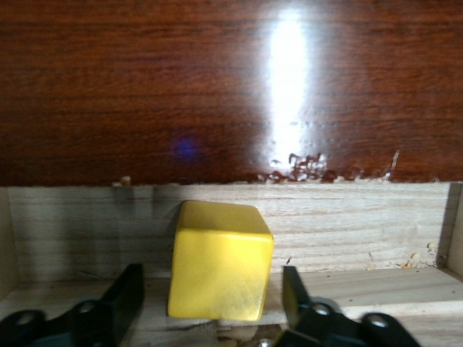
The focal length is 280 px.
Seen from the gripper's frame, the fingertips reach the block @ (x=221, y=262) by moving 4 mm to the right, 19 mm up and 23 mm back.
